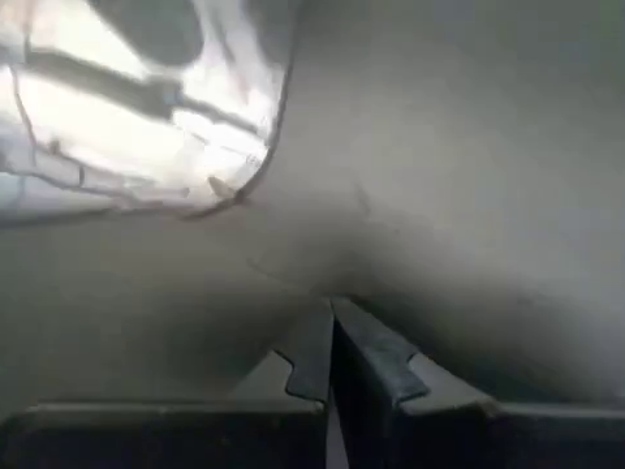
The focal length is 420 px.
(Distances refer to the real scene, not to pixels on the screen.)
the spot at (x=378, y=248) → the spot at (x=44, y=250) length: 10.4 centimeters
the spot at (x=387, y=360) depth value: 7.1 centimeters
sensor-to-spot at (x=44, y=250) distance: 12.8 centimeters
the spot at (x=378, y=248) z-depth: 12.3 centimeters
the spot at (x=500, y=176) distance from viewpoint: 12.3 centimeters
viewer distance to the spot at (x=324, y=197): 12.5 centimeters
